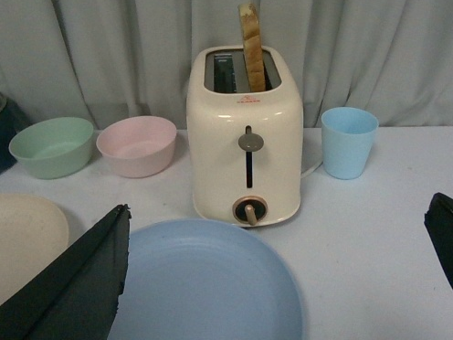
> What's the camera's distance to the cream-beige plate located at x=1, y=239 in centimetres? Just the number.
42.6
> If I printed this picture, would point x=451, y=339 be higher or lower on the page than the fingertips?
lower
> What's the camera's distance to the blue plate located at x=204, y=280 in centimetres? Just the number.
37.0
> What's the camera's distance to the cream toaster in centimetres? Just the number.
35.5
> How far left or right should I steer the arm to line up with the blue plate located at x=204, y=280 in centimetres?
left by 3.9
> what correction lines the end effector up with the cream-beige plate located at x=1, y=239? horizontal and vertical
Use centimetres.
left by 28.4, then down by 26.0
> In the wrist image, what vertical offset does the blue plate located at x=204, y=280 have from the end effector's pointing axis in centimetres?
down by 25.3
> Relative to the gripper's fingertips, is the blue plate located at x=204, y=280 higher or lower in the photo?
lower
